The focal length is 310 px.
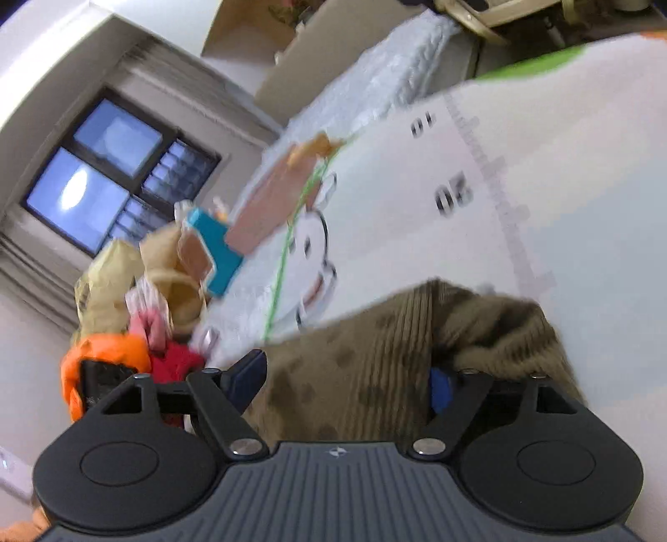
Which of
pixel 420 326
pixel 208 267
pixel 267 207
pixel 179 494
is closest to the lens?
pixel 179 494

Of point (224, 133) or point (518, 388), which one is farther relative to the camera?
point (224, 133)

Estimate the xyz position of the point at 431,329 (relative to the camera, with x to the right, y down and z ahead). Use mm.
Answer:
(40, 20, 127)

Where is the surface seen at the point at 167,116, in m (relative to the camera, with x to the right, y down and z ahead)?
(-1.526, -1.496, 2.188)

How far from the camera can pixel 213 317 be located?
0.66 m

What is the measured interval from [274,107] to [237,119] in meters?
0.86

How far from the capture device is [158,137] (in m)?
2.21

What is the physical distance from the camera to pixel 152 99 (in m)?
2.08

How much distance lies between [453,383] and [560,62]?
0.816ft

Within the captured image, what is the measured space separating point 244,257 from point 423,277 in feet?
1.84

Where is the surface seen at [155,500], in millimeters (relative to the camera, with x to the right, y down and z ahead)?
(-29, 35, 34)

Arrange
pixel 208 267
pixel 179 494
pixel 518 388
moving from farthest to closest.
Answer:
pixel 208 267
pixel 518 388
pixel 179 494

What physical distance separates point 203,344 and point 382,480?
0.57 meters

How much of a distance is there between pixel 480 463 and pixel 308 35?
5.598 feet

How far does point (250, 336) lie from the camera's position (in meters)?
0.41

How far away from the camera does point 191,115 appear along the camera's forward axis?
7.495 ft

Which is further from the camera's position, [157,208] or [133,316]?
[157,208]

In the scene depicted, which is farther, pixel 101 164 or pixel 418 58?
pixel 101 164

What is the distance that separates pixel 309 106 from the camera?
1.46 metres

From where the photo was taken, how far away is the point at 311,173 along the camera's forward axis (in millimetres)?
610

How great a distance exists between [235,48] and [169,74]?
0.90 meters

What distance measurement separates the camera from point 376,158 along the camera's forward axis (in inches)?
12.06

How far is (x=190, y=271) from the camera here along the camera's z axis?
0.74 m
